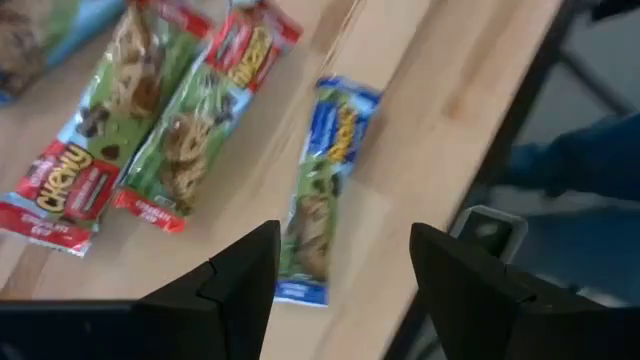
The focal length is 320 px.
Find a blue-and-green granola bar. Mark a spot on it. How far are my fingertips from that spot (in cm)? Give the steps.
Where the fingertips would meet: at (352, 239), depth ≈ 11.0 cm
Blue-and-green granola bar: at (320, 190), depth ≈ 18.4 cm
Forward = object depth - fingertip depth = 18.4 - 11.0 = 7.4 cm
Right of the fingertips ≈ -1.1 cm
Down from the fingertips ≈ -1.5 cm
Straight-line distance = sqrt(forward^2 + right^2 + down^2) = sqrt(7.4^2 + (-1.1)^2 + (-1.5)^2) = 7.6 cm
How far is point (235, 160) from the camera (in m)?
0.182
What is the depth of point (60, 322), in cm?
3.4
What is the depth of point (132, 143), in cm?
15.3
